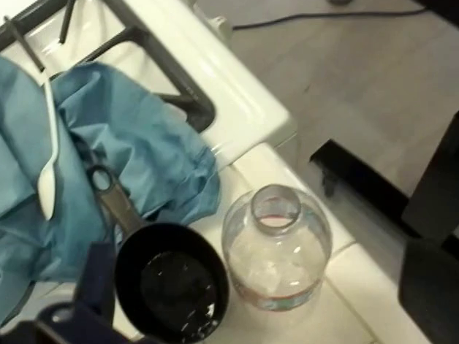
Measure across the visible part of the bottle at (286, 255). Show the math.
True span ≈ 6.1 cm
Opposite edges: (222, 234), (324, 268)
Span in the image = √((324 − 222)² + (268 − 234)²) = 108 px
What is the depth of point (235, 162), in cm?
49.7
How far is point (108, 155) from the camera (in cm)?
46.6
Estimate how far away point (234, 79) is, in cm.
53.0
